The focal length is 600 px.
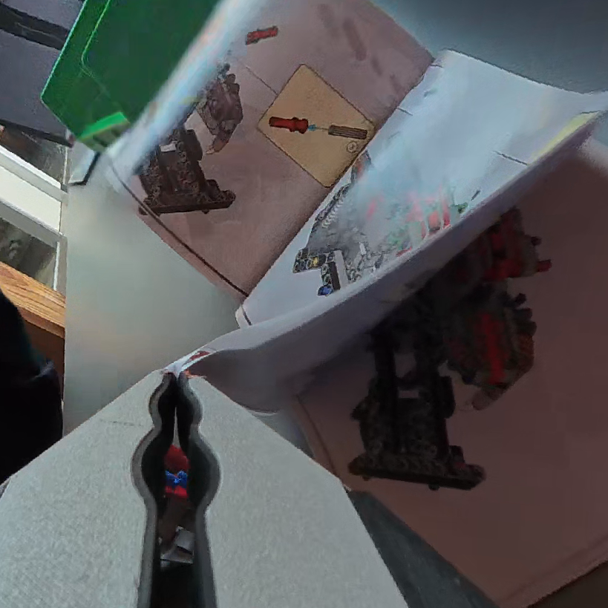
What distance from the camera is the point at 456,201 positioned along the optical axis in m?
0.226

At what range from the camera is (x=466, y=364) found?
19.8cm

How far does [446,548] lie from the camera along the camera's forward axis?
16.7cm

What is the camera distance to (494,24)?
0.285 m

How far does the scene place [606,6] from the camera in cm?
24.3

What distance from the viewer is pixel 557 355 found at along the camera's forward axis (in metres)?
0.179
